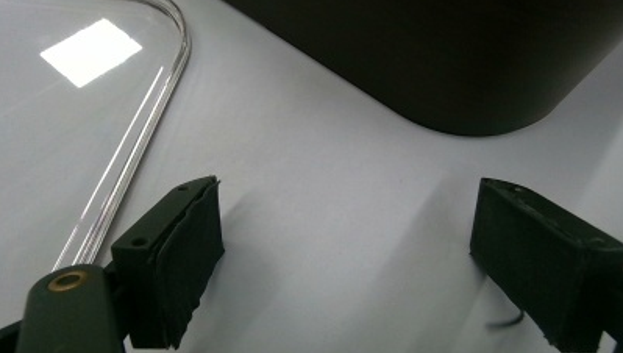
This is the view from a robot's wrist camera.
Q: Checking: how far is point (35, 86) from my camera right now? (Unit: inches)
A: About 5.3 inches.
Q: What's the distance to point (131, 200) from the camera position? (Unit: inches)
A: About 4.4 inches.
Q: Checking: how far is point (224, 217) from my camera right now? (Unit: inches)
A: About 4.2 inches.
Q: In terms of depth, which comes first from the camera: point (344, 22) or point (272, 10)?
A: Point (344, 22).
Q: Which is more close to camera, point (153, 10) or point (464, 174)?
A: Point (464, 174).
Q: How far are point (272, 10) and point (224, 217) from each other? (Unit: inches)
A: About 3.3 inches.
Q: Please determine how far apart point (35, 86) and point (131, 200) are. (Unit: inches)
A: About 2.7 inches.
